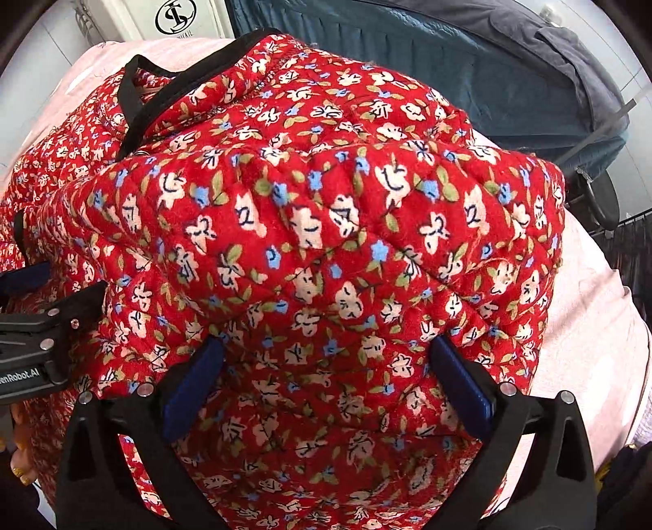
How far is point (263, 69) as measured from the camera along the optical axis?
0.383 ft

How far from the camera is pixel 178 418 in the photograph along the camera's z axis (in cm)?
6.0

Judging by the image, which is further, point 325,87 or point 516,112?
point 516,112

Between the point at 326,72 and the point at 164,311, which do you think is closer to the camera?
the point at 164,311

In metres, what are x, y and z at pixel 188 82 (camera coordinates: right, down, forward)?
(-0.073, -0.098, 0.093)

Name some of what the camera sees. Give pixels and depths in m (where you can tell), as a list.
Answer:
- pink spotted sheet [590, 326]
- jacket [326, 203]: 0.074 m

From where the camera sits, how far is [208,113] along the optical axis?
11.2 cm

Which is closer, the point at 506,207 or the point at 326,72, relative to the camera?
the point at 506,207

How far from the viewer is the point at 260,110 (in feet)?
0.398

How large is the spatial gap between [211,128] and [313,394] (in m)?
0.142

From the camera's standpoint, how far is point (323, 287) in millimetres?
80

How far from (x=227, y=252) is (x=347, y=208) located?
0.039m

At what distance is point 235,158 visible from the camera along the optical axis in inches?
2.84

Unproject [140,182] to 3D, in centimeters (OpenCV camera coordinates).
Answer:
(-6.9, -3.1, 7.1)

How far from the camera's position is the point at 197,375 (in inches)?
2.99

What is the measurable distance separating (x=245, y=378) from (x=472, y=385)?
89 mm

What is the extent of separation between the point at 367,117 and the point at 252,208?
3.46 inches

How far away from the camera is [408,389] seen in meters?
0.091
